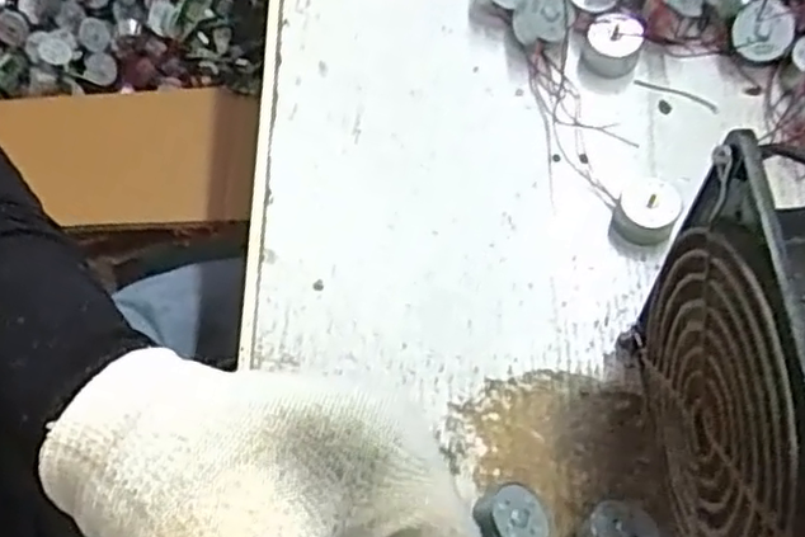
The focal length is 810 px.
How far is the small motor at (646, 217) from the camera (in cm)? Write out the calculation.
Endpoints: (612, 213), (681, 213)
Physical size ≈ 2.7 cm
Apparent size = 681 − 612 = 69 px
Distance from the camera = focal length × physical size ÷ apparent size = 810 × 2.7 ÷ 69 = 31.7 cm
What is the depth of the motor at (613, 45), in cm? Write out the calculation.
Endpoints: (613, 12), (613, 79)
Physical size ≈ 2.9 cm
Apparent size = 79 − 12 = 67 px
Distance from the camera = focal length × physical size ÷ apparent size = 810 × 2.9 ÷ 67 = 35.1 cm
